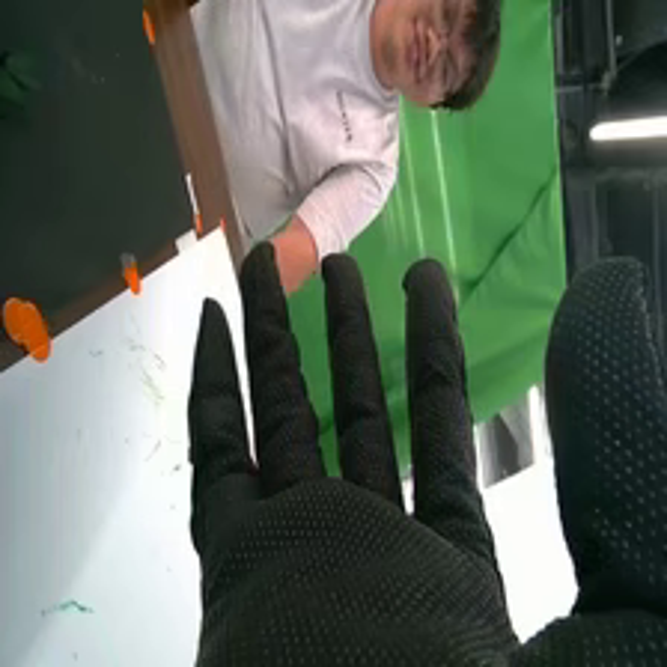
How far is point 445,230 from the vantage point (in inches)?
54.03

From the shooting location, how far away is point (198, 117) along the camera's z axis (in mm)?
398

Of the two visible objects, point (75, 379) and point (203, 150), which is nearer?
point (75, 379)

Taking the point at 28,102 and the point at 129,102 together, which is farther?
the point at 129,102

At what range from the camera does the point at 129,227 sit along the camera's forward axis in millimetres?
243

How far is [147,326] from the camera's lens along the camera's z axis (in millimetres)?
245

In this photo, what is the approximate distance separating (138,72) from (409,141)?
117.7cm

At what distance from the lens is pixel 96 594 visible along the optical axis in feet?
0.56

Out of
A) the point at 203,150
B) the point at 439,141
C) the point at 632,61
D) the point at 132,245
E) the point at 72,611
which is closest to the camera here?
the point at 72,611

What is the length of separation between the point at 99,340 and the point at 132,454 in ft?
0.14

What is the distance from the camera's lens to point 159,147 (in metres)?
0.30

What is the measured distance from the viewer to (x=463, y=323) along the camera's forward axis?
143.9 centimetres

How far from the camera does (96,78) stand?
0.23 m

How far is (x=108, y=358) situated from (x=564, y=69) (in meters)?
2.90

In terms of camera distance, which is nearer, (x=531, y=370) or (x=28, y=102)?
(x=28, y=102)

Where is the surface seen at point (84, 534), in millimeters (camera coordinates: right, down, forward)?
(-129, 59, 171)

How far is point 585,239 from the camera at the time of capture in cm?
235.1

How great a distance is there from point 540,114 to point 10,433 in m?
1.58

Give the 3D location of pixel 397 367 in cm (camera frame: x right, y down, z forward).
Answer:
(25.6, 8.7, 142.4)

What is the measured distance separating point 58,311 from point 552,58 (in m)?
1.60

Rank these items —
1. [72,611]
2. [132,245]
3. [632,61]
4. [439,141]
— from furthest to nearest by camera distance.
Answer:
[632,61] > [439,141] > [132,245] > [72,611]

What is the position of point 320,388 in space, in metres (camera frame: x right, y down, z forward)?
(-0.071, 0.137, 1.424)

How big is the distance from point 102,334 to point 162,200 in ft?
0.36
